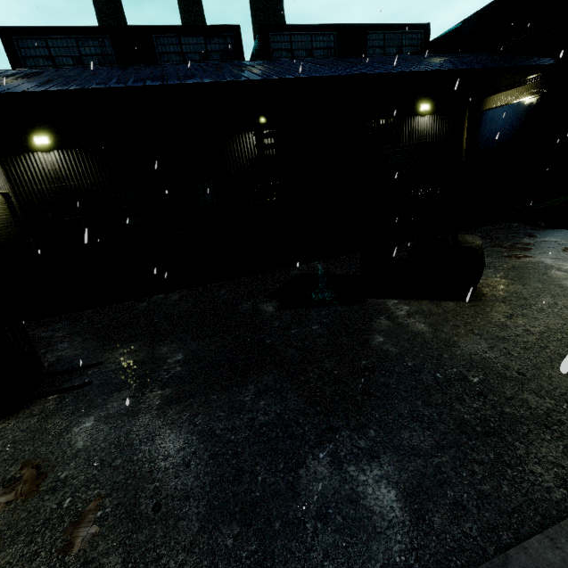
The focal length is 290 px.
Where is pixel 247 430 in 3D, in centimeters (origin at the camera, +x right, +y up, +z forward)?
(-46, -183, 356)

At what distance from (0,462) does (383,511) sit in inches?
180

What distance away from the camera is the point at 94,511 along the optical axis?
2.85 m

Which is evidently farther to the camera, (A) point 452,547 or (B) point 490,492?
(B) point 490,492

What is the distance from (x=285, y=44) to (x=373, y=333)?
1802cm

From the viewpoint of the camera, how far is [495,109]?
16159 millimetres

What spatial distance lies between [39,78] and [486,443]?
14.0 m

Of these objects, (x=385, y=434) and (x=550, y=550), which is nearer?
(x=550, y=550)

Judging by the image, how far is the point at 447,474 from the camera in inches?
108

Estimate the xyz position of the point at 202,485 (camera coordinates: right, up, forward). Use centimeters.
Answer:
(-84, -210, 296)

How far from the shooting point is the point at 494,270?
733 cm

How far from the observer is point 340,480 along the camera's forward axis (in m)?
2.83

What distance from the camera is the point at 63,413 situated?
4290 millimetres

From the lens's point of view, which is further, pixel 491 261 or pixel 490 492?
pixel 491 261

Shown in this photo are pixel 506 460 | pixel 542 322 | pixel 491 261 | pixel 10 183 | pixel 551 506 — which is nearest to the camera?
pixel 551 506

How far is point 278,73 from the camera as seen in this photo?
9.21 m

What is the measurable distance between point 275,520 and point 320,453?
2.57 feet

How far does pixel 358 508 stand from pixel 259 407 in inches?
67.3

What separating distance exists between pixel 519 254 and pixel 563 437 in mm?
6962

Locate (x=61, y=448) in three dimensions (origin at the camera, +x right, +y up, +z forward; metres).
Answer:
(-2.86, -2.12, 3.66)

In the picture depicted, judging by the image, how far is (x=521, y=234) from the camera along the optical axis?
10.0m

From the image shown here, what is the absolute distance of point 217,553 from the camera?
2.39 metres

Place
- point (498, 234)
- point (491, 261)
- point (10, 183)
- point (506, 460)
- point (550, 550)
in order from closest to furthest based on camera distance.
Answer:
point (550, 550) < point (506, 460) < point (491, 261) < point (498, 234) < point (10, 183)
